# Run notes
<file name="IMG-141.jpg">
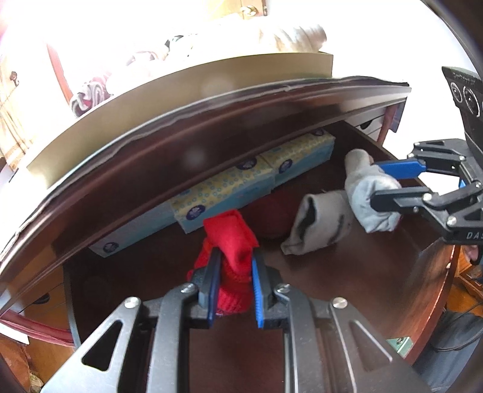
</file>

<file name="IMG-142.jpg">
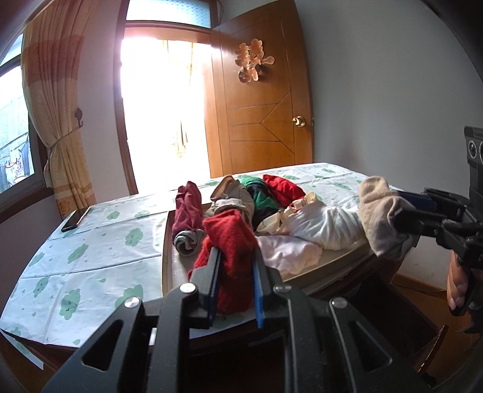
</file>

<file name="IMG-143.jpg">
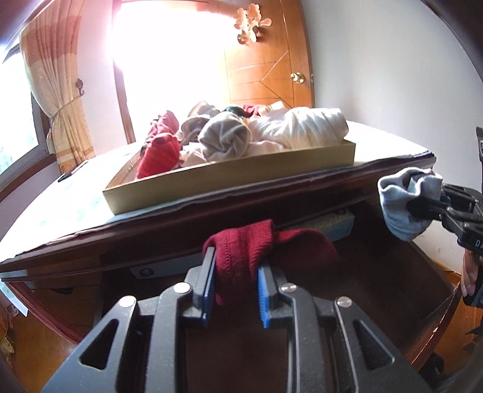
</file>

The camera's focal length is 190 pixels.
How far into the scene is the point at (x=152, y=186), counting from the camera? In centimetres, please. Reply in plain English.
I'd say 17.1 cm.
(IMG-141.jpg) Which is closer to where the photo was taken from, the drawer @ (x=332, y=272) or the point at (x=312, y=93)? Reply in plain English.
That would be the point at (x=312, y=93).
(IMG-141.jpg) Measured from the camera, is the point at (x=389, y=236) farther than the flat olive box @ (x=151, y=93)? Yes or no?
yes
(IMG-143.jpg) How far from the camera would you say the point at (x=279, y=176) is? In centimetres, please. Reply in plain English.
It's about 20.3 cm away.
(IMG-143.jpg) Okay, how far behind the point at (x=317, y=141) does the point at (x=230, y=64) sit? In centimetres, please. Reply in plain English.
Around 85.0 cm, I think.
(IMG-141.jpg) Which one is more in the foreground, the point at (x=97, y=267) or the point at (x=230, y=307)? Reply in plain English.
The point at (x=230, y=307) is nearer the lens.
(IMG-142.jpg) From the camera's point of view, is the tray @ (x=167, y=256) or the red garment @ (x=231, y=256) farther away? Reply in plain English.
The tray, it's more distant.
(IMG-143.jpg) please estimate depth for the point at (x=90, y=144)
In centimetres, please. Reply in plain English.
Its depth is about 81.5 cm.
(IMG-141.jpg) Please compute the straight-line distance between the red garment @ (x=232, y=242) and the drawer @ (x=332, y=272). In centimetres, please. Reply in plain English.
Looks like 14.6 cm.
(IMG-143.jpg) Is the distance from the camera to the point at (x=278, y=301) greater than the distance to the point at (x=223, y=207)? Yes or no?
no
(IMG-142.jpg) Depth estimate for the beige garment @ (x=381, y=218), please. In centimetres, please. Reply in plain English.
It's about 10.7 cm away.
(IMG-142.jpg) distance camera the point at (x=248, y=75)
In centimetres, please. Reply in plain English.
The point at (x=248, y=75) sits about 101.1 cm away.
